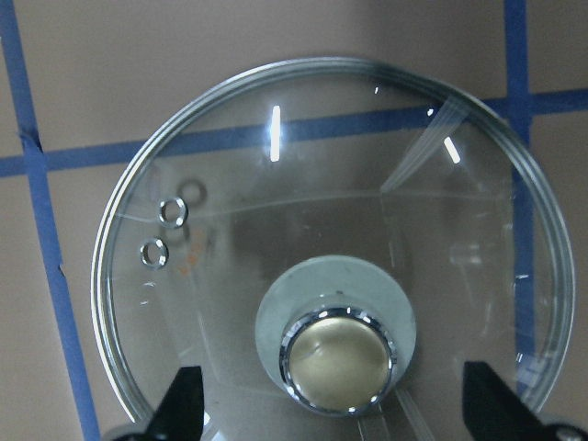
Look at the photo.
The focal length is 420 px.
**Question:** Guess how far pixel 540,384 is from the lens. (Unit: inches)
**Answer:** 8.8

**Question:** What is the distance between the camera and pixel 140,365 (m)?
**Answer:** 0.230

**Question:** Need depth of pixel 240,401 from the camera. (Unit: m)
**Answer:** 0.231

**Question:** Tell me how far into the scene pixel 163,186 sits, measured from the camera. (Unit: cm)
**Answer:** 21.2

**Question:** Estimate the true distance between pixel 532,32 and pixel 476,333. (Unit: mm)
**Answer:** 147

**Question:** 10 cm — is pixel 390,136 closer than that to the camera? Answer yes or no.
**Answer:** no

